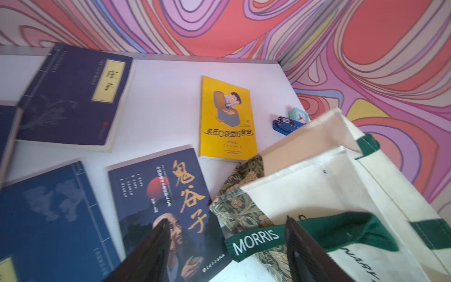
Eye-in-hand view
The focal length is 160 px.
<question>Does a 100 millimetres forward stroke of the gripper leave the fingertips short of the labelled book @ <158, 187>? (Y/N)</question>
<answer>Y</answer>
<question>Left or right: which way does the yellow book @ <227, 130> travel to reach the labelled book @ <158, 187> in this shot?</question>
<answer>left</answer>
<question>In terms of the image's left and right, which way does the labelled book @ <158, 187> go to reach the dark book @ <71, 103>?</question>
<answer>left</answer>
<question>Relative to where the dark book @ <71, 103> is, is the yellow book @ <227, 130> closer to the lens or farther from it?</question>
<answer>farther</answer>
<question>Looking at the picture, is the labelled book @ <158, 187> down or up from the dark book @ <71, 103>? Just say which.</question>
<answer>down</answer>
